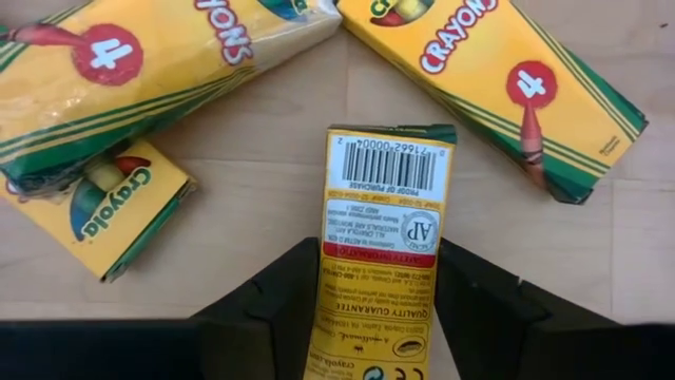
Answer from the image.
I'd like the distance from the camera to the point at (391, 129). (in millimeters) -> The z-distance from the camera to the point at (391, 129) is 95 mm.
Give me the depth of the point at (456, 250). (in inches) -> The point at (456, 250) is at a depth of 3.6 in.
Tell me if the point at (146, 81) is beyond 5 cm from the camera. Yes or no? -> yes
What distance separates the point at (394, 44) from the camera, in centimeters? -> The point at (394, 44) lies at roughly 10.1 cm from the camera.
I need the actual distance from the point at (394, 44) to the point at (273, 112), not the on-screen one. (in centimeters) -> The distance separating the point at (394, 44) and the point at (273, 112) is roughly 4.3 cm.
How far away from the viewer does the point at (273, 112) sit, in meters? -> In camera coordinates, the point at (273, 112) has a depth of 0.111 m.
